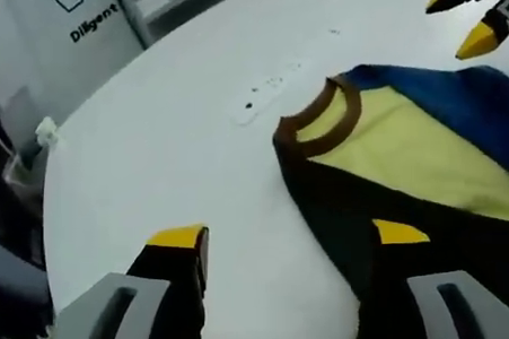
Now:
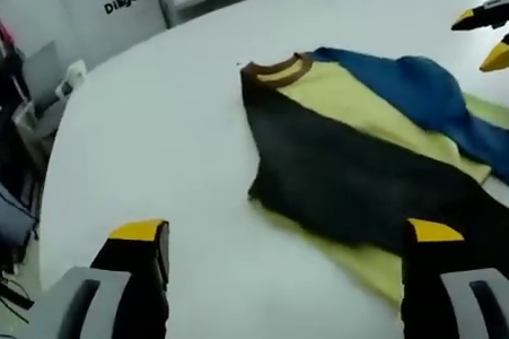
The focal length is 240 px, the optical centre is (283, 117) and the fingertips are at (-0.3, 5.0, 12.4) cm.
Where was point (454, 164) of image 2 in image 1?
out of view
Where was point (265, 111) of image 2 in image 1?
[330, 212]
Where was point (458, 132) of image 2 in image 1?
out of view
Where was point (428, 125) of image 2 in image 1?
out of view
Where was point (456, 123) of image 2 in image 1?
out of view
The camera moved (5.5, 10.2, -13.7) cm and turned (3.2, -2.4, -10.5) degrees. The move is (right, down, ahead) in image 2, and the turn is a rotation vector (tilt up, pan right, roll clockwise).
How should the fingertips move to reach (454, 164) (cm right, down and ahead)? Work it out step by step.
In image 1: out of view, so can't triangulate
Depth by eye ≈ 19.9 cm
Right of the camera ≈ 17.7 cm
Down from the camera ≈ 4.9 cm
From the fingertips = (right, down, depth) − fingertips = (17.7, 4.9, 19.9) − (-0.3, 5.0, 12.4) = (18.0, -0.1, 7.5) cm
Would closing now pinch that exact spot? no
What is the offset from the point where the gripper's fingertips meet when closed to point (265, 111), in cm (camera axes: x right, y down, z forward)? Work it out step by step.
In image 1: (330, 212)
Lens distortion: small
With the camera's turn undone = (330, 212) rotated by (-3.2, 2.4, 10.5) degrees = (322, 237)
Parallax in y = 237 − 111 = 126 px
Pixels from centre = 237 − 117 = 120 px
Depth = (focal length × move down − pixels from centre × move ahead) ÷ parallax = (240 × 10.2 − 120 × (-13.7)) ÷ 126 = (2448 − (-1644)) ÷ 126 = 4092 ÷ 126 = 32.5 cm
Right of the camera = (x − centre x) × depth ÷ focal length = (265 − 283) × 32.5 ÷ 240 = -2.4 cm
Down from the camera = (y − centre y) × depth ÷ focal length = (111 − 117) × 32.5 ÷ 240 = -0.8 cm
From the fingertips = (right, down, depth) − fingertips = (-2.4, -0.8, 32.5) − (-0.3, 5.0, 12.4) = (-2.1, -5.8, 20.1) cm
Would closing now pinch that exact spot? no
